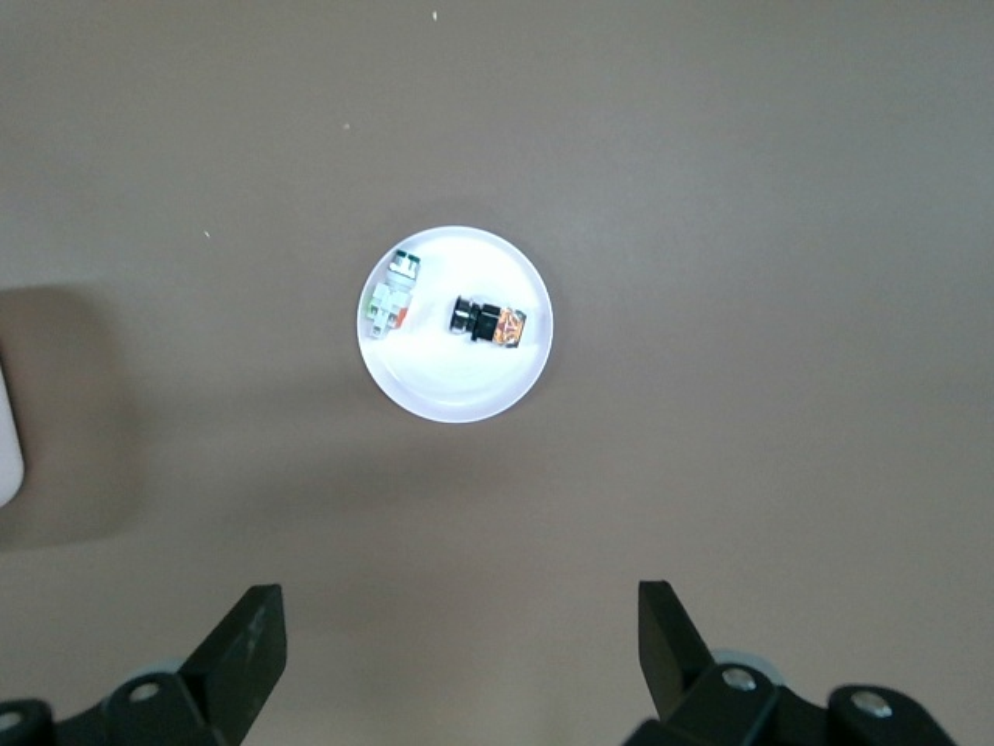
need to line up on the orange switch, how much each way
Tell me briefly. It needs 5 mm to the right and 62 mm up.
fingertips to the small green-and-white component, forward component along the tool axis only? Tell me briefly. 395 mm forward.
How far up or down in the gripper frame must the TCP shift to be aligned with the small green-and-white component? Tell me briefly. 89 mm up in the wrist view.
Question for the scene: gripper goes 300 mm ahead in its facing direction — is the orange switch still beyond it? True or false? true
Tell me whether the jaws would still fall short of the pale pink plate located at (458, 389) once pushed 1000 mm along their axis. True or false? false
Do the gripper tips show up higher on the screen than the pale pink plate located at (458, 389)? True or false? False.
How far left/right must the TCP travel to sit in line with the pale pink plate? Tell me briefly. Should be 26 mm to the left.
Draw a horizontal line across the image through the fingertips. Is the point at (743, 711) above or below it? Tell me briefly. The point at (743, 711) appears below the fingertips in the image.
